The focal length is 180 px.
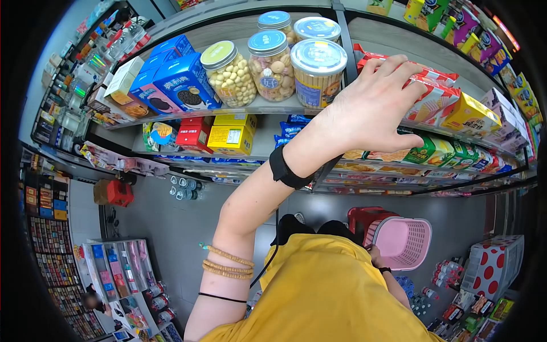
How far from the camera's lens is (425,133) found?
390mm

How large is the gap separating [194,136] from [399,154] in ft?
1.904

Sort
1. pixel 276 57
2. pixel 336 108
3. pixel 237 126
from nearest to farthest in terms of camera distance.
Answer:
1. pixel 336 108
2. pixel 276 57
3. pixel 237 126

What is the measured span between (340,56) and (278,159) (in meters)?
0.185

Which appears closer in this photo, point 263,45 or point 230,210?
point 263,45

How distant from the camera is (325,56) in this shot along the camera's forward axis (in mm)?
221

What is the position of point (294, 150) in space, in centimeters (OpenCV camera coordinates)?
(1.2, -2.1, 21.1)

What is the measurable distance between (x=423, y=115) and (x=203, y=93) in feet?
1.467

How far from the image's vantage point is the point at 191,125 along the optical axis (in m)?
0.467

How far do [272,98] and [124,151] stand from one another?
875 mm

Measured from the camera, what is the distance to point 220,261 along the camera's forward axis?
0.814 ft

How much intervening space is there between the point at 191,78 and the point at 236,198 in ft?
0.729

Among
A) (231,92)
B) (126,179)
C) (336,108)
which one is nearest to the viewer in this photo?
(336,108)

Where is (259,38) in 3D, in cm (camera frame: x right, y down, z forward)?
(-4.0, -20.5, 22.0)

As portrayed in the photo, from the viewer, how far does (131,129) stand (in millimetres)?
614

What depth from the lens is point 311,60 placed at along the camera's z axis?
22.2 centimetres

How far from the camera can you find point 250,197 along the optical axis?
25.5 cm

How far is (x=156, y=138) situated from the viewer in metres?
0.501

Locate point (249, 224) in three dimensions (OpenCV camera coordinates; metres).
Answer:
(-0.058, 0.095, 0.277)

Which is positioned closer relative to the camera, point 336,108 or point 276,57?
point 336,108

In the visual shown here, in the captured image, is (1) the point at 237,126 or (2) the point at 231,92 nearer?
(2) the point at 231,92

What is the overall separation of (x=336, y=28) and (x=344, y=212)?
5.327 feet

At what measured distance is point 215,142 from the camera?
46.2cm
